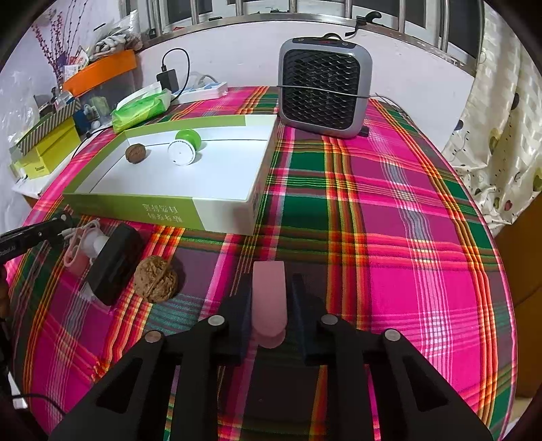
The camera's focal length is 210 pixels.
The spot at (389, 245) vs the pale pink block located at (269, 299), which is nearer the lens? The pale pink block located at (269, 299).
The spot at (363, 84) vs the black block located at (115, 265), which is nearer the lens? The black block located at (115, 265).
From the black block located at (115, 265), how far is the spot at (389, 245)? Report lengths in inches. 8.0 inches.
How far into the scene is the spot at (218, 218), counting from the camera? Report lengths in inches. 5.4 inches.
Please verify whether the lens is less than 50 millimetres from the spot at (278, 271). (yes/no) No.
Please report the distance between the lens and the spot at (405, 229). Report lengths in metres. 0.151 metres.
